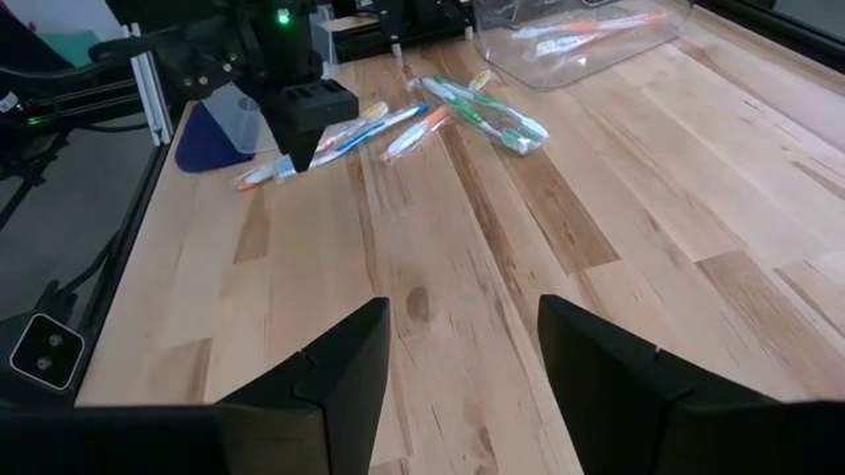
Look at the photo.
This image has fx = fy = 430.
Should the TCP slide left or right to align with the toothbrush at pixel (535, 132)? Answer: Right, I think.
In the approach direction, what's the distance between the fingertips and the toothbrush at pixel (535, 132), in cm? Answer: 33.2 cm in the pointing direction.
